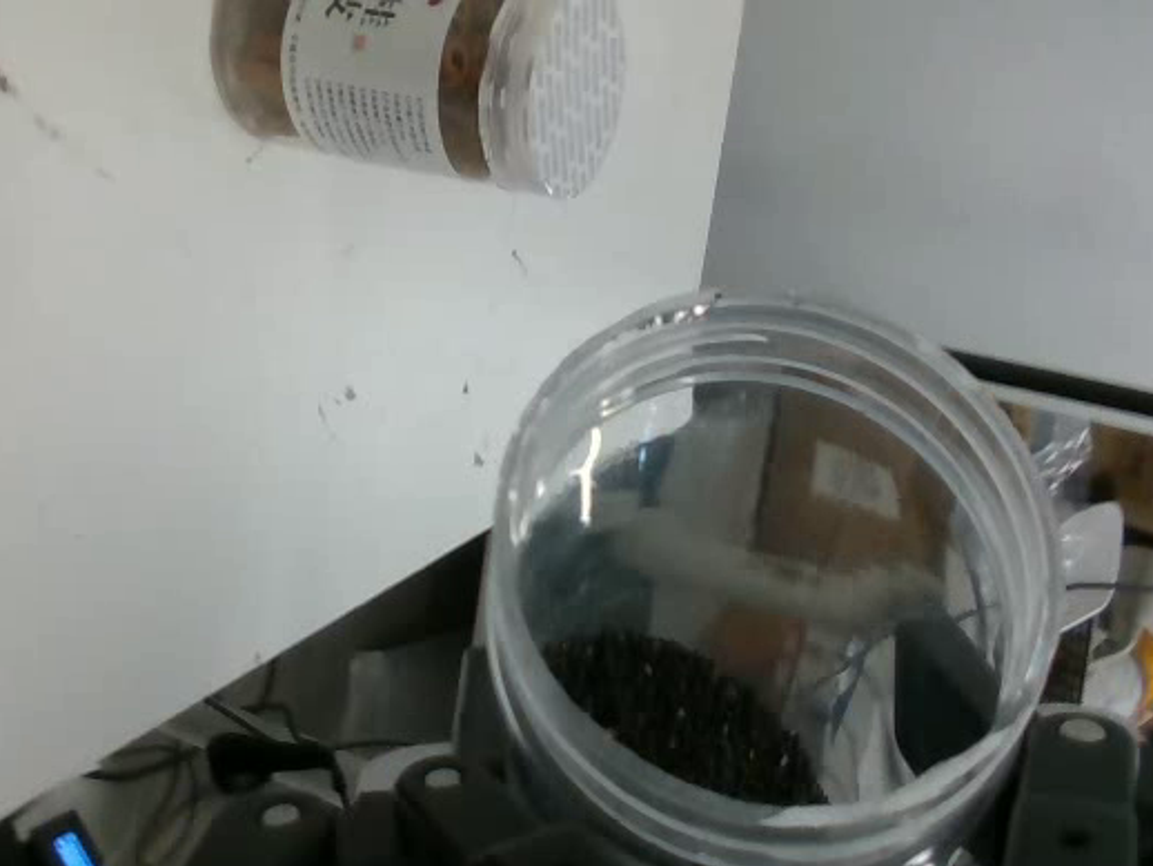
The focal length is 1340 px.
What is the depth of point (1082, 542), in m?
1.722
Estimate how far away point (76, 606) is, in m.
0.454
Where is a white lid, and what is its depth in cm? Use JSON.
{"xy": [553, 79], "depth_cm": 39.8}
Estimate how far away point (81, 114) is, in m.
0.399
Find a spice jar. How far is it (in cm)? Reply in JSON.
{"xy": [488, 90], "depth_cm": 39.6}
